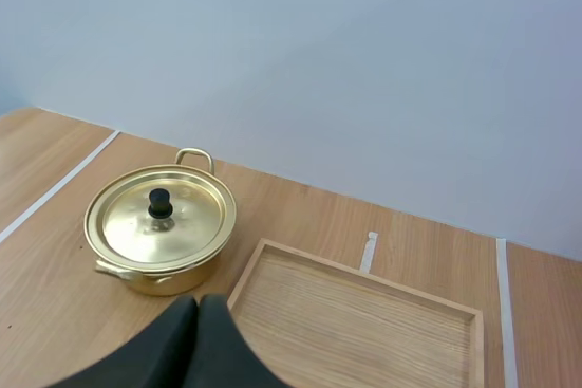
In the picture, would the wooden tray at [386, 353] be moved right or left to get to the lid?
left

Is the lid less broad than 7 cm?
no

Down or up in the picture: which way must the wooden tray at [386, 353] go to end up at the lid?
up

